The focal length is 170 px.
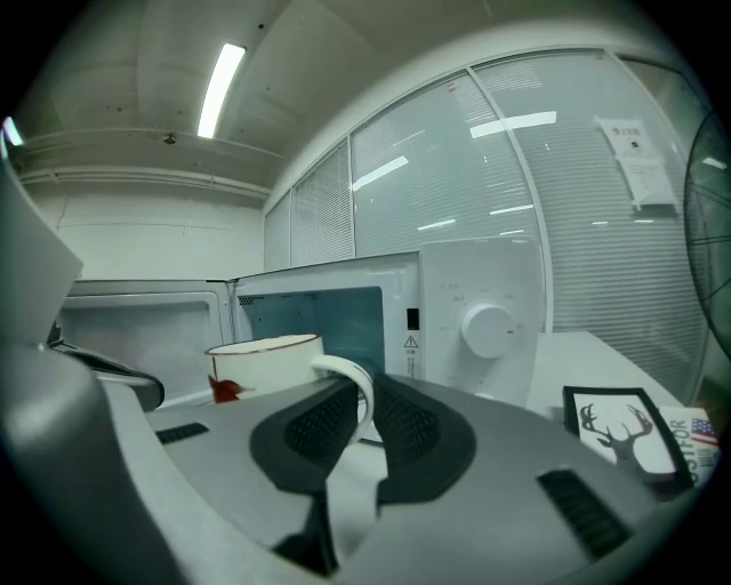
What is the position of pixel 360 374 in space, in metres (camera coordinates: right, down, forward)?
(-0.003, 0.050, 0.097)

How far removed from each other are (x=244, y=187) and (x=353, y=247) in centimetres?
249.5

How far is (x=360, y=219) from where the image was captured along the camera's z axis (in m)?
1.175

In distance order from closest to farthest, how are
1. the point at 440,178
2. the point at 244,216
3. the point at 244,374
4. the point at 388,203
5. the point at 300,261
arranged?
1. the point at 244,374
2. the point at 440,178
3. the point at 388,203
4. the point at 300,261
5. the point at 244,216

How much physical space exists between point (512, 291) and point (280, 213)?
2.680 meters

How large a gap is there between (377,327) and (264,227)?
10.092ft

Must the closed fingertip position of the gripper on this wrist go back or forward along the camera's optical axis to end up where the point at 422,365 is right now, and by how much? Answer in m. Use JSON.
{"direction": "forward", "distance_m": 0.049}

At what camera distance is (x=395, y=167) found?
962mm

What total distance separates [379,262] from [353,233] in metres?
1.120

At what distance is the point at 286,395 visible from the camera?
0.074 metres

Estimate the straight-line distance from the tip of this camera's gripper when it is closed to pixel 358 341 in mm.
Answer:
376

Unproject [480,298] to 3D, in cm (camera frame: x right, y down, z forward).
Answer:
(8.5, 0.6, 11.5)

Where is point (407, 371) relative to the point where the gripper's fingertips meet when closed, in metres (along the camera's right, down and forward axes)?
(0.051, 0.033, 0.064)

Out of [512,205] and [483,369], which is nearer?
[483,369]

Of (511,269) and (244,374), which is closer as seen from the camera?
(244,374)

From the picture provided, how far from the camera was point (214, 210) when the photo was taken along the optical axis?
7.238 feet

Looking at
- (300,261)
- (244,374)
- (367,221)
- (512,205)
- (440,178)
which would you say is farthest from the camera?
(300,261)

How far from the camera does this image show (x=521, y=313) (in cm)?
10.3

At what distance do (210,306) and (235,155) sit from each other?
3.411m

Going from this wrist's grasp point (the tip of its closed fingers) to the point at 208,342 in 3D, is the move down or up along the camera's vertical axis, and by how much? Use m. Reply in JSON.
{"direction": "down", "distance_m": 0.038}

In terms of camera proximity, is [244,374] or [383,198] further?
[383,198]

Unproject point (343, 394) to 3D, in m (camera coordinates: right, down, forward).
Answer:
(-0.013, 0.058, 0.087)

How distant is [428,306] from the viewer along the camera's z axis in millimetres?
138

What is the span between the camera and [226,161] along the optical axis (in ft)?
6.740

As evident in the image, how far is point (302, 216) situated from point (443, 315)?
198.9cm

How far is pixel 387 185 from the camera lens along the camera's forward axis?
3.316 feet

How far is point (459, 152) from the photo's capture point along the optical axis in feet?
2.292
